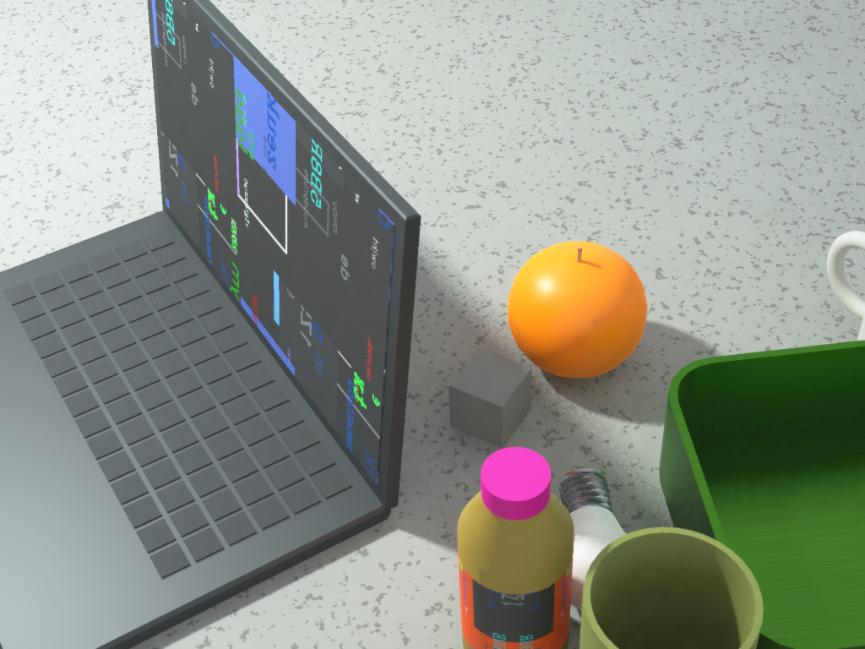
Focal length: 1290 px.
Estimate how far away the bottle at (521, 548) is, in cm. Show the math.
True size ≈ 5.1 cm
Endpoints: (458, 548), (573, 548)
Size in pixels = 573 - 458 = 115 px
Distance from the camera = focal length · true size / size in pixels = 1290 · 5.1 / 115 = 57.2 cm
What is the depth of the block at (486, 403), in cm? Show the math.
True size ≈ 4.8 cm
Endpoints: (473, 435), (506, 358)
Size in pixels = √((506 - 473)² + (435 - 358)²) = 84 px
Distance from the camera = focal length · true size / size in pixels = 1290 · 4.8 / 84 = 73.7 cm
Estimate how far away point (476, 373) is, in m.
0.73
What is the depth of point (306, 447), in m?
0.72
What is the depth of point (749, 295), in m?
0.81
